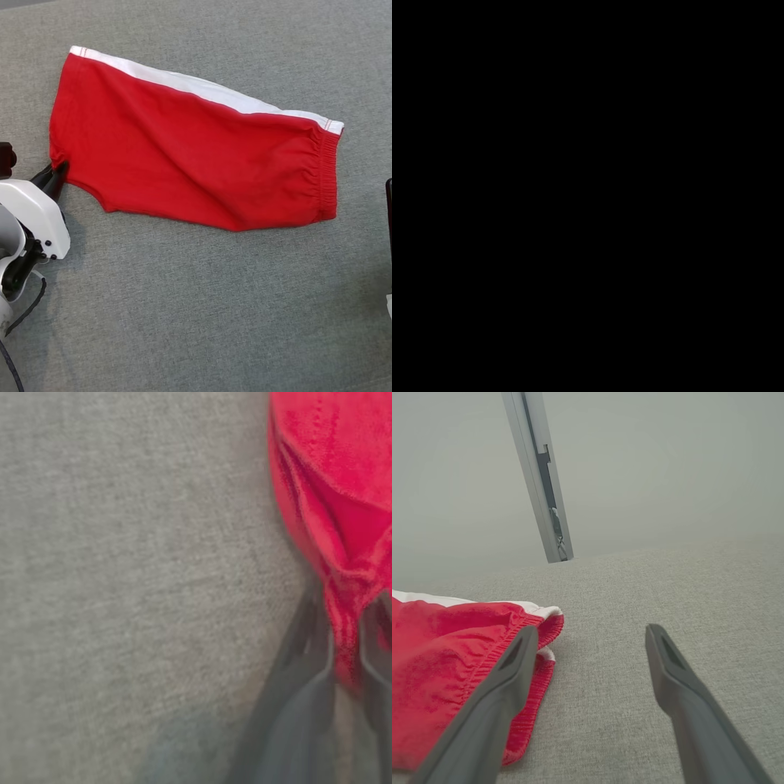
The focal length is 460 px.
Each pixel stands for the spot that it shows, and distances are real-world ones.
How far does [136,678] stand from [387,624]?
0.047 metres

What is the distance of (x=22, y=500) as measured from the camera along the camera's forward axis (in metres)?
0.110

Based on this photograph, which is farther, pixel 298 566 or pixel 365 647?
pixel 298 566

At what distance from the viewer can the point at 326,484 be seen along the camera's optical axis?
0.318 ft

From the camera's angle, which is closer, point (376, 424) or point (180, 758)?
point (180, 758)

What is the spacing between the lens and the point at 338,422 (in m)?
0.110

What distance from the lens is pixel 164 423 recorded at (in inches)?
4.62

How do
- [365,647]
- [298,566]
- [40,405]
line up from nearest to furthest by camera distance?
[365,647] < [298,566] < [40,405]

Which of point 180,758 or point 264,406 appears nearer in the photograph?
point 180,758

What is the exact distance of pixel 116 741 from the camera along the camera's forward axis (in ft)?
0.292

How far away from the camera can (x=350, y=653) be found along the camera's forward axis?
0.283ft

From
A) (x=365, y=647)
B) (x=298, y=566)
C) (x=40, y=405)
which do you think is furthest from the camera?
(x=40, y=405)

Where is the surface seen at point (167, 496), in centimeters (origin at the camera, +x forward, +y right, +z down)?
(10.9, -0.6, -2.0)

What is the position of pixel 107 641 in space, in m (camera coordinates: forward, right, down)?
(0.096, -0.015, 0.010)

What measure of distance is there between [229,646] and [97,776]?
0.030m

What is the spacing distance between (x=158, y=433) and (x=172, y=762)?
73 millimetres

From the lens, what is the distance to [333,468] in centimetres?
10.4

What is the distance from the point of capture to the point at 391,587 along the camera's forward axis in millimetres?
92

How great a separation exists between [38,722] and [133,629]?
2.1 cm

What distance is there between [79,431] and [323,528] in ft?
0.197

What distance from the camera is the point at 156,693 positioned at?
9.2cm

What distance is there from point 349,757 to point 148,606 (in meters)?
0.048

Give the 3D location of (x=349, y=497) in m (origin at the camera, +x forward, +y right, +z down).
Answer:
(0.094, 0.031, -0.019)
